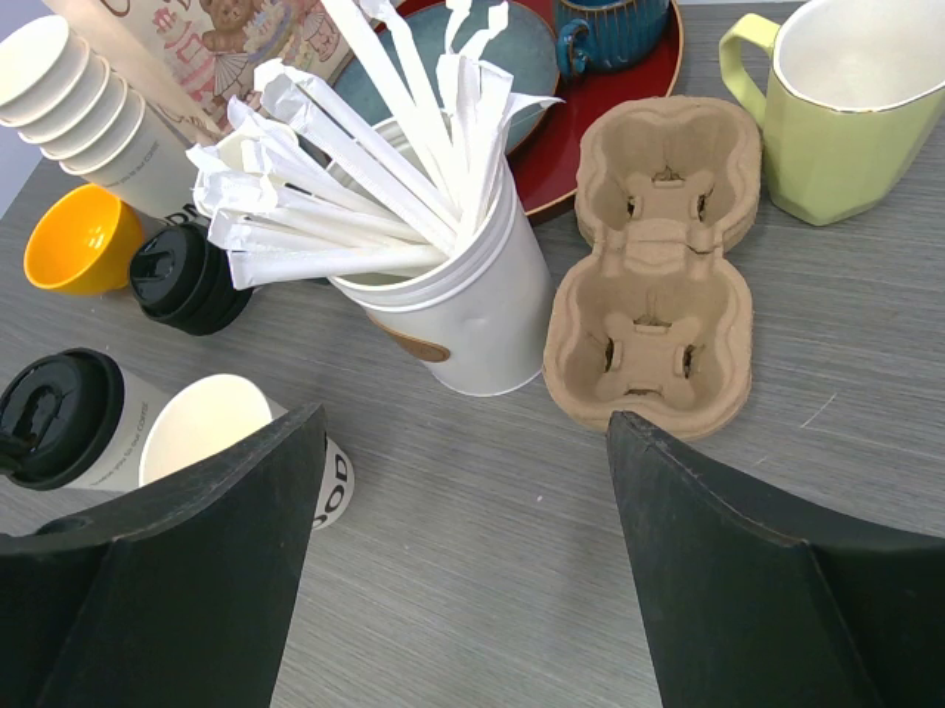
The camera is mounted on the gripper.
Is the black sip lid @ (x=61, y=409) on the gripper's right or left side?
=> left
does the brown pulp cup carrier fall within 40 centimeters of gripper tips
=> yes
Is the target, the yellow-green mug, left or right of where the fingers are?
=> right
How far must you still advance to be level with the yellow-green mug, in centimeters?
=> 17.6
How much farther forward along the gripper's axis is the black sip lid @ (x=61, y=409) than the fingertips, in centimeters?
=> 10.6
